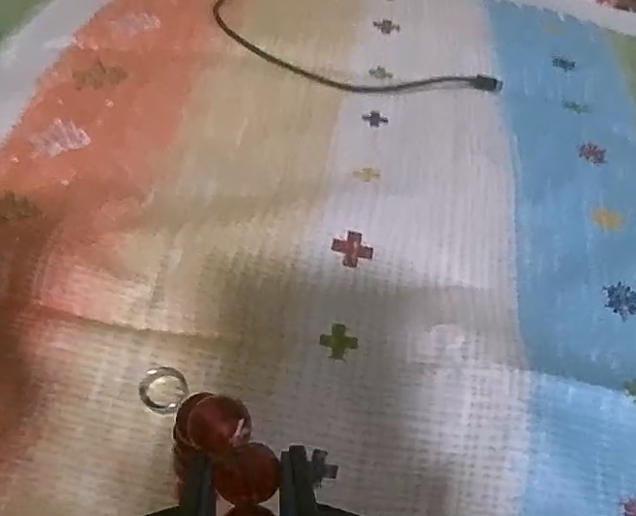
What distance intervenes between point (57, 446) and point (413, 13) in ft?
1.34

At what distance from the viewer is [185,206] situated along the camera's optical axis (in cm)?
30.6

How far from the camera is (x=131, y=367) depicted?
0.24 m

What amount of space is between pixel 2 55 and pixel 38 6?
0.271 ft

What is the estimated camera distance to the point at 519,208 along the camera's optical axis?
316 mm

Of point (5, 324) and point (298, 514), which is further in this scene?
point (5, 324)

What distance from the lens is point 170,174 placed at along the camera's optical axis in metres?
0.32

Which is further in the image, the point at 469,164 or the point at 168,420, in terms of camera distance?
the point at 469,164

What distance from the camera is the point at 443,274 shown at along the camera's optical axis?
284 mm

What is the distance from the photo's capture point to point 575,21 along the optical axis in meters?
0.48

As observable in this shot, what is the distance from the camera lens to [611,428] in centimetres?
22.7

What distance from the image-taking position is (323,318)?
0.26 meters

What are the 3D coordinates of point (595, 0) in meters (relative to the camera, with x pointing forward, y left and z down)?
(0.524, -0.288, -0.270)

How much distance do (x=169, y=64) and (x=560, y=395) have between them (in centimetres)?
32.3

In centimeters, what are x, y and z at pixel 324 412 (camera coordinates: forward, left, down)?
(23.6, -0.3, 6.2)

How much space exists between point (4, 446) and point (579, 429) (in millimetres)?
244

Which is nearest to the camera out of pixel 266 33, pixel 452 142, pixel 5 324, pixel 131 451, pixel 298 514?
pixel 298 514

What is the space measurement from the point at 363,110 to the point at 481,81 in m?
0.10

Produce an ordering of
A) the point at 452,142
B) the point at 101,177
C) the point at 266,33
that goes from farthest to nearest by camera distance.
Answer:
1. the point at 266,33
2. the point at 452,142
3. the point at 101,177

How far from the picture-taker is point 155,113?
1.173 ft

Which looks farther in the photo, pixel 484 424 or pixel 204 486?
pixel 484 424

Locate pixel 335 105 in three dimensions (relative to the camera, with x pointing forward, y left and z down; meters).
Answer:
(0.368, -0.012, -0.096)

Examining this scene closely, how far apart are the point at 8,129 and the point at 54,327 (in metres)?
0.17
